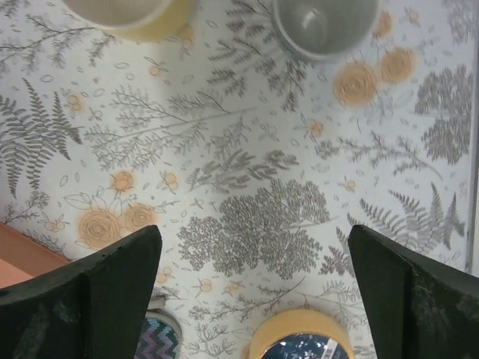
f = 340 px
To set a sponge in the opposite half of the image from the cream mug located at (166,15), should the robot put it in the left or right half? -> right
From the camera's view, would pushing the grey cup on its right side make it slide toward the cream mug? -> yes
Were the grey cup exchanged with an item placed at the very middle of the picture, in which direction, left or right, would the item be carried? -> right
